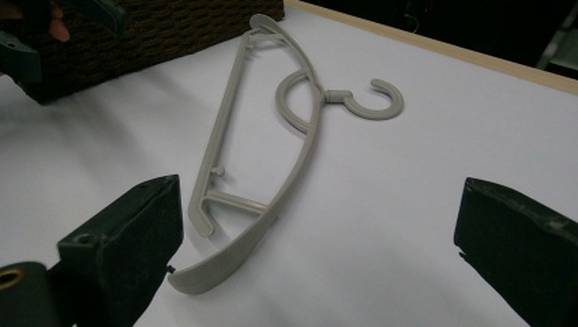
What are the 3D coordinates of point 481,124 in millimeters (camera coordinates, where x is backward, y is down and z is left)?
(-275, -37, -182)

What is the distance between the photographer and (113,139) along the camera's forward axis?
28.2cm

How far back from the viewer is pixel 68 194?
237mm

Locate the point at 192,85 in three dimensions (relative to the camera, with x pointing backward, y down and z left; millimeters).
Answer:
(-348, -93, 112)

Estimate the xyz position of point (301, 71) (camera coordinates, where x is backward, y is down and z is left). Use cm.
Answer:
(-34.4, -10.8, -1.7)

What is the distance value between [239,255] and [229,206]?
46 millimetres

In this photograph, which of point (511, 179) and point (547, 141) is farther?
point (547, 141)

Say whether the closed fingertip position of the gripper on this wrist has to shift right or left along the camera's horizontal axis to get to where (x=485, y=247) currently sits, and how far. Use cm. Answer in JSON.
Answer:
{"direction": "right", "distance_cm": 4.5}

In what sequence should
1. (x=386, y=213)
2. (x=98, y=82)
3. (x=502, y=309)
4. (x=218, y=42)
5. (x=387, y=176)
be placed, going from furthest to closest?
(x=218, y=42) > (x=98, y=82) > (x=387, y=176) > (x=386, y=213) > (x=502, y=309)

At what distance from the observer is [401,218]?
0.207 m

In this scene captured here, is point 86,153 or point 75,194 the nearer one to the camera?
point 75,194

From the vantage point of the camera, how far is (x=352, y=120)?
28.9cm

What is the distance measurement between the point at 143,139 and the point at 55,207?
0.293 feet

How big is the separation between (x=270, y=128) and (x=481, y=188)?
220 millimetres

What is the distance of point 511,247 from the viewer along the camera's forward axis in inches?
2.82

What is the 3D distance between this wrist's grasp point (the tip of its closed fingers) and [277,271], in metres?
0.094

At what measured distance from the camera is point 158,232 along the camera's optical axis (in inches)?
2.96

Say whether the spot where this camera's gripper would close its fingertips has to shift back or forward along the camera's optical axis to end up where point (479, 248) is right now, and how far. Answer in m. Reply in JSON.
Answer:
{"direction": "back", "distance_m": 0.030}

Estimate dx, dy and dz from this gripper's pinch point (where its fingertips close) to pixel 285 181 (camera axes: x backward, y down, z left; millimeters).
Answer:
(-125, 6, 11)

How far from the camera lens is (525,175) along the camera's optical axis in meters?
0.229

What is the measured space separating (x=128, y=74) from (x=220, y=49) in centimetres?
12.3

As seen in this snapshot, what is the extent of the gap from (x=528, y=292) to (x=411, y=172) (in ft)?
0.577

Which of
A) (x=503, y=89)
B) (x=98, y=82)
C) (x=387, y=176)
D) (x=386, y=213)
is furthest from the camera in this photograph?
(x=98, y=82)

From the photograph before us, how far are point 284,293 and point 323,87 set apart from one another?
229mm

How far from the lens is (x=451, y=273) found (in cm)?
17.8

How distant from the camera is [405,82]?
33.3 cm

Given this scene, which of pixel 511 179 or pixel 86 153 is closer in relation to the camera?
pixel 511 179
